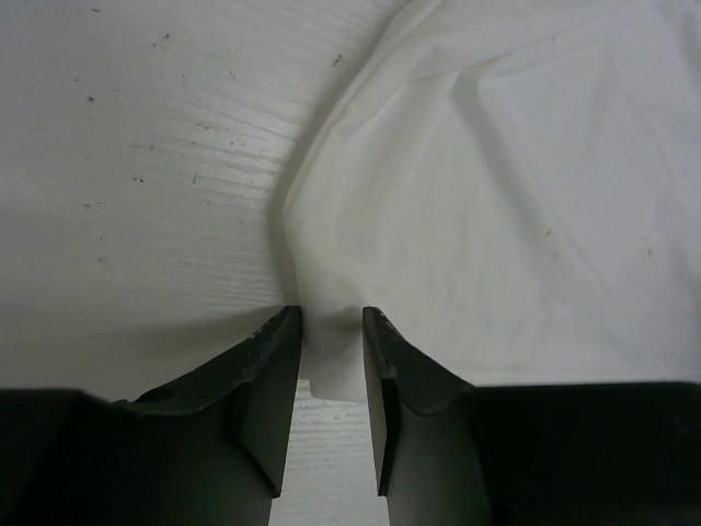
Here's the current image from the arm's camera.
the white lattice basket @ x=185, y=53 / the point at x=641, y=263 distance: not in the image
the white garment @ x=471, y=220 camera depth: 18 centimetres
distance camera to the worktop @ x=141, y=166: 13 centimetres
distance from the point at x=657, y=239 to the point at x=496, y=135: 14 centimetres
